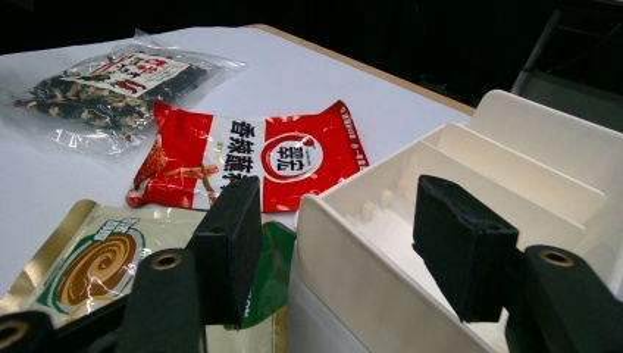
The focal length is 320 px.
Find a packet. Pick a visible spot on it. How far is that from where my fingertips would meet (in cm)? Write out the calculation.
Where the fingertips would meet: pixel (336, 195), depth ≈ 11.2 cm
Packet: pixel (297, 150), depth ≈ 33.7 cm
Ahead = object depth − fingertip depth = 33.7 − 11.2 = 22.5 cm
Right of the fingertips ≈ -2.3 cm
Down from the fingertips ≈ -3.4 cm
Distance = √(ahead² + right² + down²) = √(22.5² + (-2.3)² + (-3.4)²) = 22.9 cm
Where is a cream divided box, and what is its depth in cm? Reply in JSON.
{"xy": [526, 149], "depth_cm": 27.5}
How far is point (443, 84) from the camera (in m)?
2.165
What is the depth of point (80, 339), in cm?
5.8
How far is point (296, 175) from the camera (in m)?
0.303
